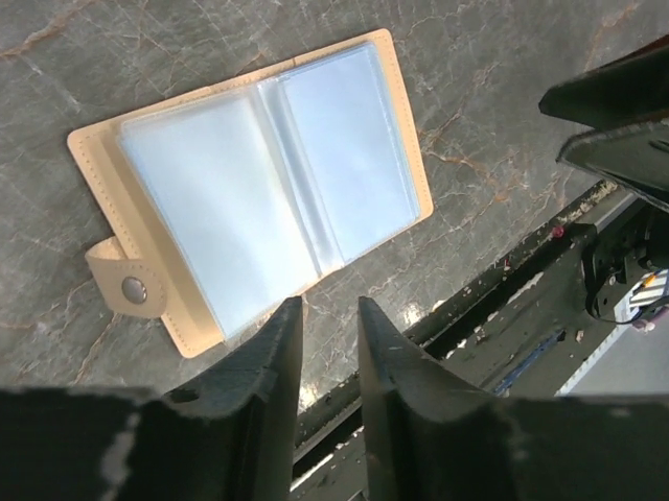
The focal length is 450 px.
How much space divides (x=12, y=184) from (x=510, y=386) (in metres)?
0.333

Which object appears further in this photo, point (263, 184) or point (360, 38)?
point (360, 38)

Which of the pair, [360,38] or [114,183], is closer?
[114,183]

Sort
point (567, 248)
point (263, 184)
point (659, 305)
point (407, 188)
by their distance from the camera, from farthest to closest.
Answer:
point (659, 305), point (567, 248), point (407, 188), point (263, 184)

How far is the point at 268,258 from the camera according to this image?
0.204m

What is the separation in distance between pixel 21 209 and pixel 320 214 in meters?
0.121

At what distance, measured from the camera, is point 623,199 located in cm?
39.8

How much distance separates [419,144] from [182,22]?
138 mm

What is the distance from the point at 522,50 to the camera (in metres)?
0.293

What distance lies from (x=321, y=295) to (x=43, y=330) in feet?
0.408

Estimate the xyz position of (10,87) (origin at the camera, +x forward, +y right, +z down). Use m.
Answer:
(0.155, -0.111, -0.056)

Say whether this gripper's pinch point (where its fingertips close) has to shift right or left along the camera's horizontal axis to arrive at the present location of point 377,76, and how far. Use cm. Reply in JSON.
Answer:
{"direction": "right", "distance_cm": 2.3}

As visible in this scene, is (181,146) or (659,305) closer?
(181,146)

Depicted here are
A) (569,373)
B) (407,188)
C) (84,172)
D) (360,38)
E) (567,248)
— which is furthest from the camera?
(569,373)

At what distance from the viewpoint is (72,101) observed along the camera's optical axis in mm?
165

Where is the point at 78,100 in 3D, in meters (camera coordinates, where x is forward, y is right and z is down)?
(0.166, -0.094, -0.055)

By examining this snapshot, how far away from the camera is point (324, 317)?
24.2 cm

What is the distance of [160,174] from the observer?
17.2 centimetres

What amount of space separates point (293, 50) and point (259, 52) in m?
0.017

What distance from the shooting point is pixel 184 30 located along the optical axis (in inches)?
7.17

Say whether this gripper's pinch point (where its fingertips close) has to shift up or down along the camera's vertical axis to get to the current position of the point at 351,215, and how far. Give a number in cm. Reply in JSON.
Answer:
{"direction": "up", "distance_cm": 3.7}

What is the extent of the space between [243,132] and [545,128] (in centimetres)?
23.0

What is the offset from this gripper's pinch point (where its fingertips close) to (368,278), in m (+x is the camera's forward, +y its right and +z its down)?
(0.105, 0.021, -0.003)

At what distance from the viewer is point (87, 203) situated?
0.173 metres

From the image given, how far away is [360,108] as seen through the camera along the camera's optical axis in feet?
0.729

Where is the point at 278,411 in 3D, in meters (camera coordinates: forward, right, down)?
(0.074, -0.009, 0.026)

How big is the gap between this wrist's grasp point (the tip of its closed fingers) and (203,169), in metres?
0.081
